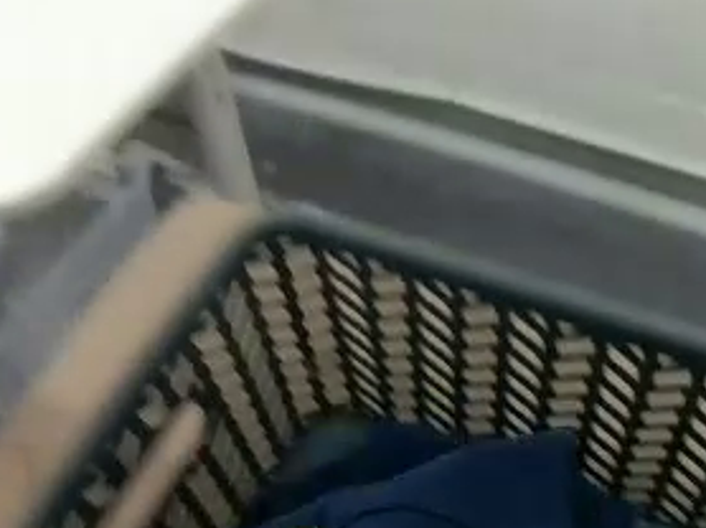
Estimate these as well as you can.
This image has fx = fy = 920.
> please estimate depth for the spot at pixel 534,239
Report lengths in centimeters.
roughly 164.4 centimeters
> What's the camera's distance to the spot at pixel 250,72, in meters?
roughly 2.032 meters
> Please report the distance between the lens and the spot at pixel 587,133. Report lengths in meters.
roughly 1.669 meters
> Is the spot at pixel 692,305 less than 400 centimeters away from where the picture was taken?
yes
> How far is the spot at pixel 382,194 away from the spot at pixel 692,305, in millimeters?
roughly 622 millimeters
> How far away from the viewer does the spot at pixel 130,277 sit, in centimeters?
roughly 49.2 centimeters
